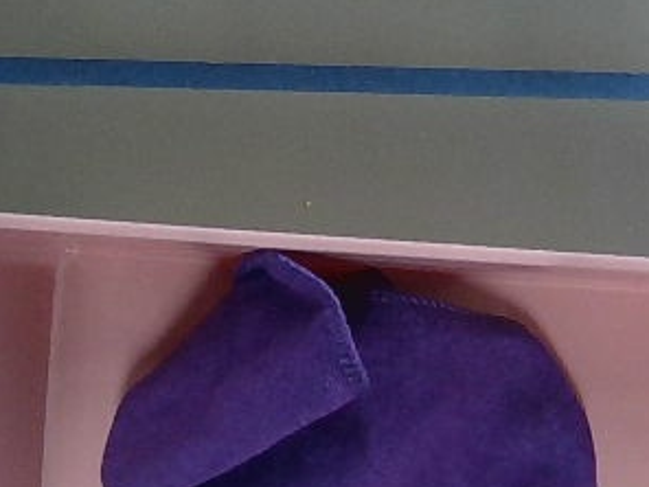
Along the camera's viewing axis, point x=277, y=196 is 385 millimeters out.
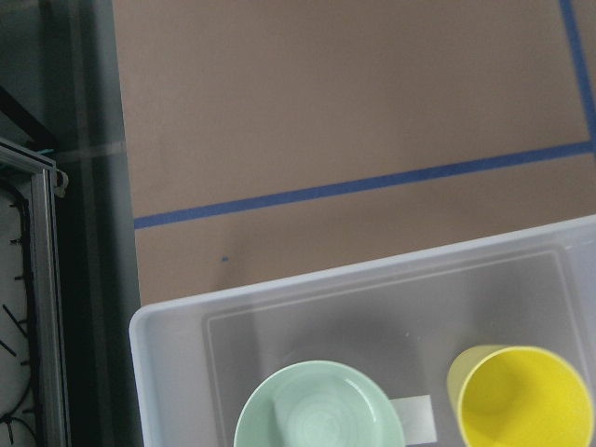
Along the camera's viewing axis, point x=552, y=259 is 344 millimeters out.
